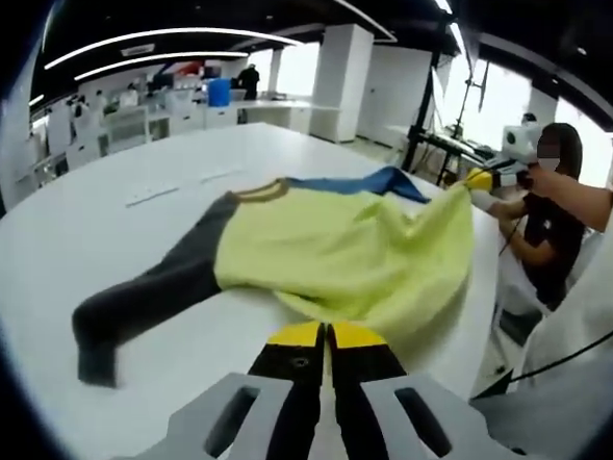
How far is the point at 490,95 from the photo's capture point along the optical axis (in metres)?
2.245

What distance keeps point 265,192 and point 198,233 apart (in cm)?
16.1

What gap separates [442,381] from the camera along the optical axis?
0.466 ft

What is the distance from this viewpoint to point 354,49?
9.417 feet

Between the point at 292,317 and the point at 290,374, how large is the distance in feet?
0.457

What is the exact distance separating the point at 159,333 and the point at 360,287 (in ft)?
0.679

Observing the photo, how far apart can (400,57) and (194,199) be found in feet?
15.931

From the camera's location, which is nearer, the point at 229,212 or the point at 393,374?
the point at 393,374

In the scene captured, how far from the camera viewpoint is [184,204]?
0.351m

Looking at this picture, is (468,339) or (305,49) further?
(305,49)

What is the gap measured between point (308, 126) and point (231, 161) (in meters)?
2.902

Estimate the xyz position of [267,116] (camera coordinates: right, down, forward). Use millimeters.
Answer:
(-606, -1706, 2987)

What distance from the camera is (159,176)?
443 mm

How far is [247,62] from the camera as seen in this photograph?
4.904m

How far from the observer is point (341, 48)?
292.1 cm

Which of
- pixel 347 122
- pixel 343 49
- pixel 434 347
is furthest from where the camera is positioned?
pixel 347 122

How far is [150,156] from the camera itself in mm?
564

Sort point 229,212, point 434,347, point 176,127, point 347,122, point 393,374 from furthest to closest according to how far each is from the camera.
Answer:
point 347,122 > point 176,127 > point 229,212 > point 434,347 > point 393,374

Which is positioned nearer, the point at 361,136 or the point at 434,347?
the point at 434,347

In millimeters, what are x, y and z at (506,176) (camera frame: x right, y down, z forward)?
(331, -93, 249)

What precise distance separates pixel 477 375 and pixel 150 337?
1.108ft

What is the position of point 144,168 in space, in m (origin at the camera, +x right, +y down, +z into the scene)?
(-0.465, -0.175, 0.486)

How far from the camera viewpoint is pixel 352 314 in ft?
0.654
